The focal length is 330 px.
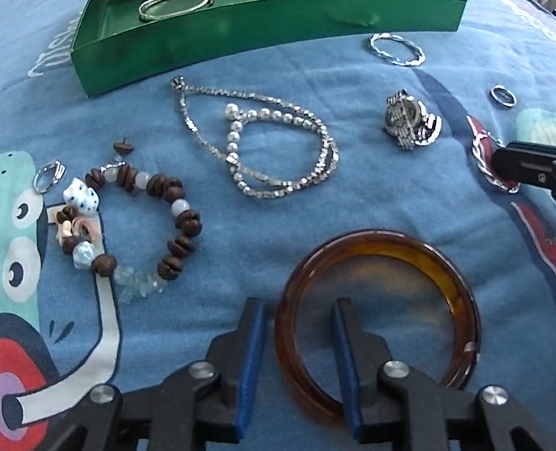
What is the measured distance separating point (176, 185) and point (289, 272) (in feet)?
0.199

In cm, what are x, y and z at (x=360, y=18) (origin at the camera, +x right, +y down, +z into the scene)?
(5.5, -14.5, 19.4)

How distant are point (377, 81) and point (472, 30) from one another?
0.172 m

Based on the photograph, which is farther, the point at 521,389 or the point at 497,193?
the point at 497,193

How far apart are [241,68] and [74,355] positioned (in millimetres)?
171

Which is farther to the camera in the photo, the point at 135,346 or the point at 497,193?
the point at 497,193

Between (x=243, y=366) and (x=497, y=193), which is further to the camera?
(x=497, y=193)

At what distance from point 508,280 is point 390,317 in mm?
58

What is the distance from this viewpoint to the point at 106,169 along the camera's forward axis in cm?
14.1

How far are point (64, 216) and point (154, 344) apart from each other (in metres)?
0.072

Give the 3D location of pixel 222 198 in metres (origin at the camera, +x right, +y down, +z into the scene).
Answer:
(-0.023, -0.011, 0.139)

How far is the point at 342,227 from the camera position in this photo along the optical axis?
0.430 feet

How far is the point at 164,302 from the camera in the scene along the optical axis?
0.391 ft

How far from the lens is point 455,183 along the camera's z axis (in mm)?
140

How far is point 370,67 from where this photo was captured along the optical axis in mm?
180

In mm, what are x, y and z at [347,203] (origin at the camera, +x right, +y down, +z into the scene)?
(29, -9, 136)

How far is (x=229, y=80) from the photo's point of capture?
0.175 m

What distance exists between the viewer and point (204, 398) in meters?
0.073

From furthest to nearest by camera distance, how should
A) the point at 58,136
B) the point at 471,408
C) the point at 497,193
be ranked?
1. the point at 58,136
2. the point at 497,193
3. the point at 471,408

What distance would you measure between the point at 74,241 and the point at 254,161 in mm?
88

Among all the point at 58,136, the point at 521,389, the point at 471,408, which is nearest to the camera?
the point at 471,408

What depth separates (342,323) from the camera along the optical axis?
9.9cm

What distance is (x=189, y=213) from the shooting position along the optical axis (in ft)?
0.422
